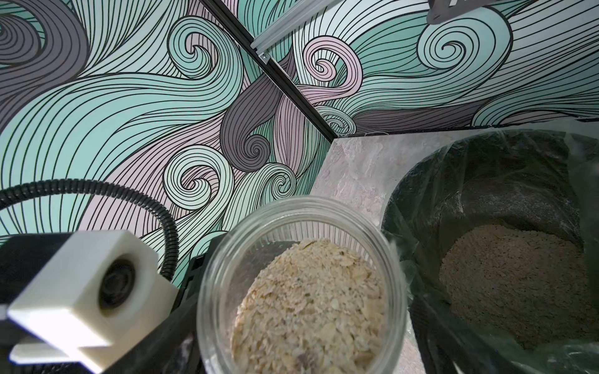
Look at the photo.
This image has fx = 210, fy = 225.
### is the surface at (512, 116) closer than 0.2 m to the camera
no

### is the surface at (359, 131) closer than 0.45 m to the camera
no

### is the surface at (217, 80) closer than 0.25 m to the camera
no

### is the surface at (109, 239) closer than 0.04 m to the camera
no

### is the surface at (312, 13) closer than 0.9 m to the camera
yes

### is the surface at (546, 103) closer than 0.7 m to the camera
yes

